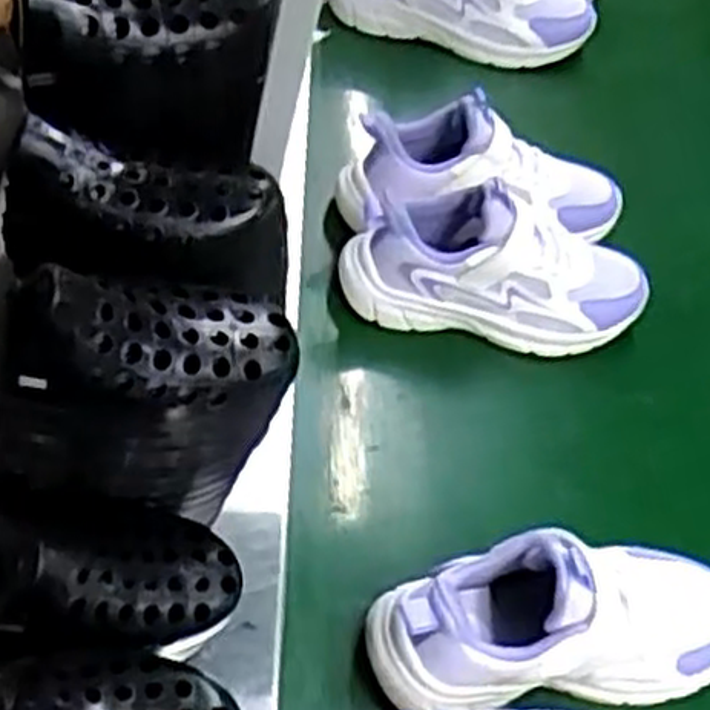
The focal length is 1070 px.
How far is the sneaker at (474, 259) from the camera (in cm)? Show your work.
Edge pixels: (344, 243), (649, 299)
True span across the line of sight ≈ 23.3 cm
Span in the image = √((649 - 344)² + (299 - 243)²) = 310 px
Distance = focal length × true span / span in the image = 1070 × 23.3 / 310 = 80.4 cm
